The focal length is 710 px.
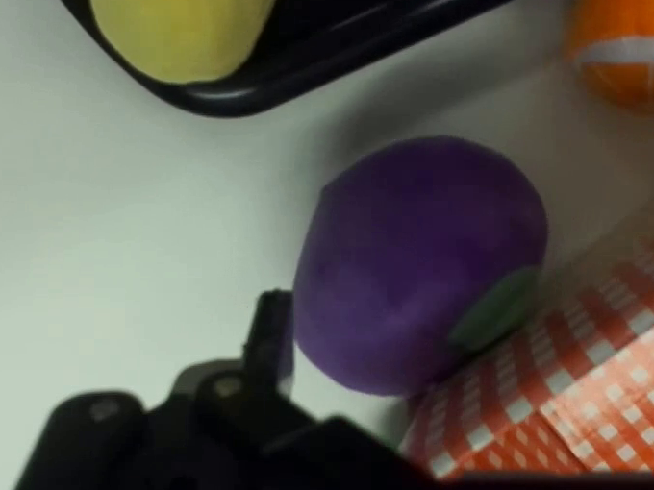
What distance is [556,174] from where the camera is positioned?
0.780 ft

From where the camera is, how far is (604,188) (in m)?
0.238

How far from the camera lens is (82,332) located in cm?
26.8

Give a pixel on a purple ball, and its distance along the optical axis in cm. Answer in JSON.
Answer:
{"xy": [413, 263], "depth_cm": 18.5}

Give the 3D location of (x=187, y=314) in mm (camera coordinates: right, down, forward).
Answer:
(-52, 26, 263)

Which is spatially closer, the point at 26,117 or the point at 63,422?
the point at 63,422

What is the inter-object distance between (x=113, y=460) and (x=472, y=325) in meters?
0.113

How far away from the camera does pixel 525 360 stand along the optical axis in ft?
0.569

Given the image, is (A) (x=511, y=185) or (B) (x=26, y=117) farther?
(B) (x=26, y=117)

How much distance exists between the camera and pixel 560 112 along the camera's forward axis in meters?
0.231

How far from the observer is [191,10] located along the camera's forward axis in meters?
0.167

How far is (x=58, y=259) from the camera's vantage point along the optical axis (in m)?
0.259

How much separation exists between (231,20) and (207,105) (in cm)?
4.2

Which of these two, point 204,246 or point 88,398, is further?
point 204,246

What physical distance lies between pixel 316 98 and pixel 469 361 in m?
0.100

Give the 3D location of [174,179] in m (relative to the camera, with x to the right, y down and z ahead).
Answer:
(-0.053, -0.023, 0.247)

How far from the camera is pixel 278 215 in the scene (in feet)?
0.816

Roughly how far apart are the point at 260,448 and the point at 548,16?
17.9cm
